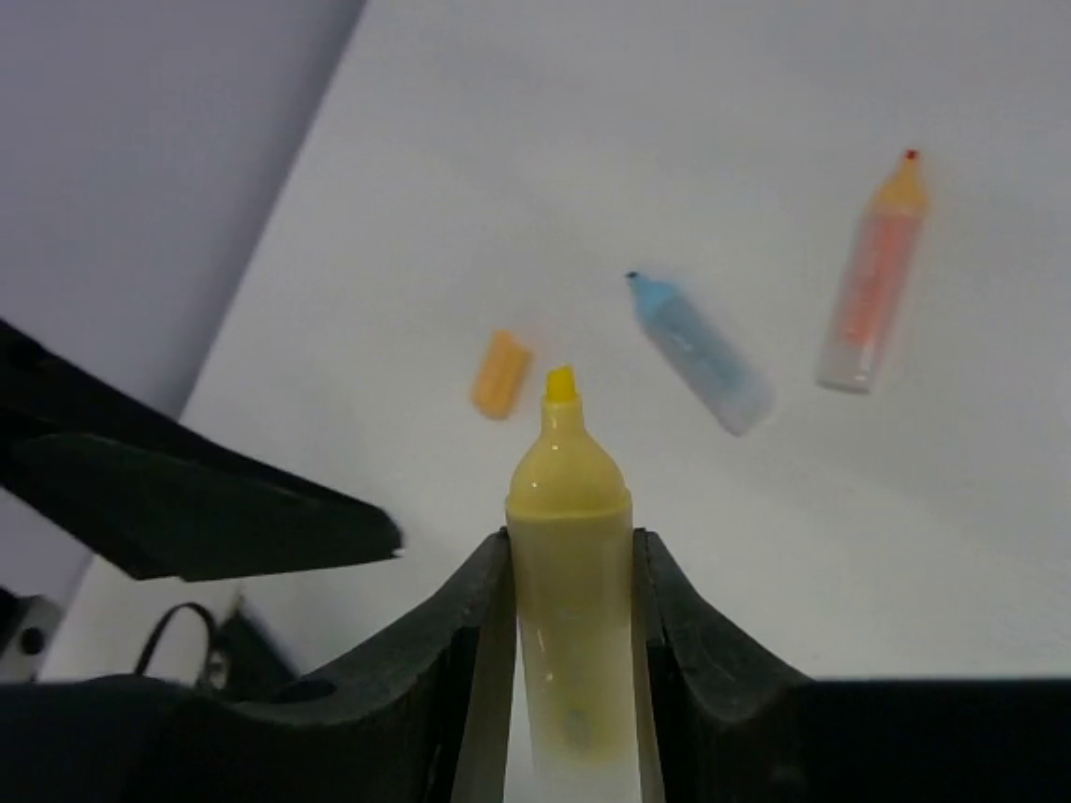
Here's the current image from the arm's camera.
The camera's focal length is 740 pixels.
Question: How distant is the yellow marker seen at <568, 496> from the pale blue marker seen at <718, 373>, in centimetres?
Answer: The distance is about 22 centimetres.

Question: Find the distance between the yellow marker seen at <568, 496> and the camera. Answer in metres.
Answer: Close to 0.13 metres.

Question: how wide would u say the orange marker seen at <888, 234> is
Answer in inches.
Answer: Just about 1 inch.

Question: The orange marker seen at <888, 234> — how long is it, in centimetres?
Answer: That's around 11 centimetres.

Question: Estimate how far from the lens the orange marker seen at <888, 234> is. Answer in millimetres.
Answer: I'd say 303 millimetres.

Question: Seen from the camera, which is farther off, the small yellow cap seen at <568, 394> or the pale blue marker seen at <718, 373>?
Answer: The pale blue marker is further.

